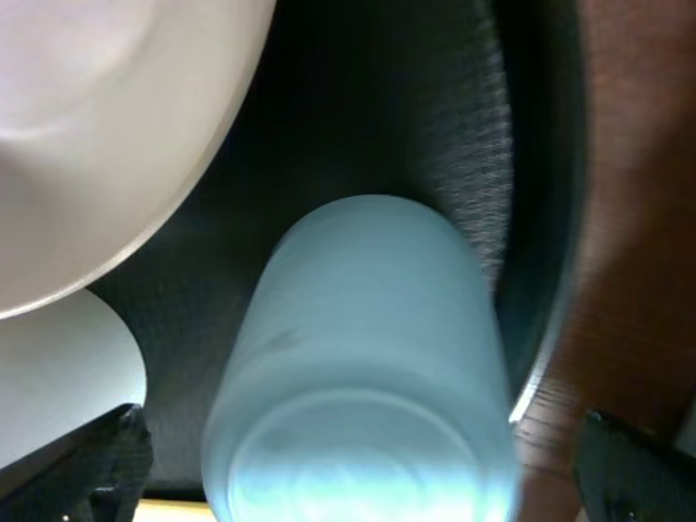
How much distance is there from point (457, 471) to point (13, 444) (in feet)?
0.375

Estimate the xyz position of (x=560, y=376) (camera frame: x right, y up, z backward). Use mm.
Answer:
(77, -42, -168)

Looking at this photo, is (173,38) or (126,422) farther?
(173,38)

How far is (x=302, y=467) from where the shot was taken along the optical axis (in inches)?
3.06

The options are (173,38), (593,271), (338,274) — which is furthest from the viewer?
(593,271)

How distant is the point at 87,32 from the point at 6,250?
0.220ft

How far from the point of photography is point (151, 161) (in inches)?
4.92

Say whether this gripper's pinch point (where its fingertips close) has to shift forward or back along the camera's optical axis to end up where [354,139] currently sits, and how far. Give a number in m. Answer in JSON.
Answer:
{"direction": "forward", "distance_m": 0.049}

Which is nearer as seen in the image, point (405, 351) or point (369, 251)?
point (405, 351)

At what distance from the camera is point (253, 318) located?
0.105 metres

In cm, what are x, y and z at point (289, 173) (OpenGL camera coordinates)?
(-1.8, 2.8, -14.9)

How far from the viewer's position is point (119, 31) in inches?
5.44

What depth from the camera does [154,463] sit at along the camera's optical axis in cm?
18.9

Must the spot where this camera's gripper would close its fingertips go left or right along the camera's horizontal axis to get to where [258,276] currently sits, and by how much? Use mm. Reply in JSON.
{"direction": "left", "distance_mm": 33}

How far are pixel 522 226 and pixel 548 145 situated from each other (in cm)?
2.6

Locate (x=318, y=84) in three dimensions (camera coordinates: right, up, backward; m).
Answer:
(-0.009, 0.052, -0.140)

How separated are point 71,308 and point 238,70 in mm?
108

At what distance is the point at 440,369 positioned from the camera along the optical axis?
78mm

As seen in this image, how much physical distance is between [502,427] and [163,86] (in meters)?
0.123

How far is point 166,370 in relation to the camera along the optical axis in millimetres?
175

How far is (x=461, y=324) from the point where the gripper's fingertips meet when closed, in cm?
3.0

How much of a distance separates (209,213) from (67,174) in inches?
1.68

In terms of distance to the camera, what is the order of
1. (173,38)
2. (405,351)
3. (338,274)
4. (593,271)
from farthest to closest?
(593,271)
(173,38)
(338,274)
(405,351)

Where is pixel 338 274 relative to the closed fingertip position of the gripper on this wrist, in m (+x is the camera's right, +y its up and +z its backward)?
(-0.004, 0.032, -0.006)

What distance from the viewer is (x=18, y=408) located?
0.127m

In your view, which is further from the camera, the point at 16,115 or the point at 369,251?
the point at 16,115

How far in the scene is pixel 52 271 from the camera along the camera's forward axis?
0.388 feet
